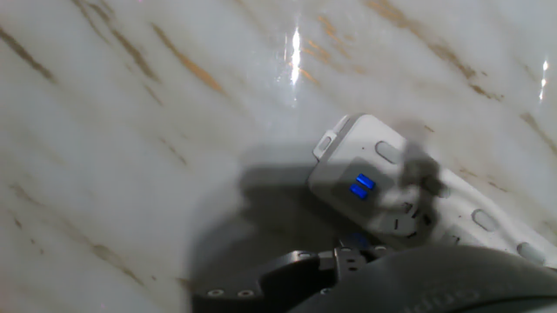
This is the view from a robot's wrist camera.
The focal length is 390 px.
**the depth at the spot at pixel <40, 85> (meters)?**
0.294 meters

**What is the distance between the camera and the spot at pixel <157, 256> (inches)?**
12.2 inches

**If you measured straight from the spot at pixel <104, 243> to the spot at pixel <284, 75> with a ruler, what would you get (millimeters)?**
191 millimeters

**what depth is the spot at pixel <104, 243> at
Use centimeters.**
30.7 centimeters

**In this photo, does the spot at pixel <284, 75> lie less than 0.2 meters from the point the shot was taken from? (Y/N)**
N

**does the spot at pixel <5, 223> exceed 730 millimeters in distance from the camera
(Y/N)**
N

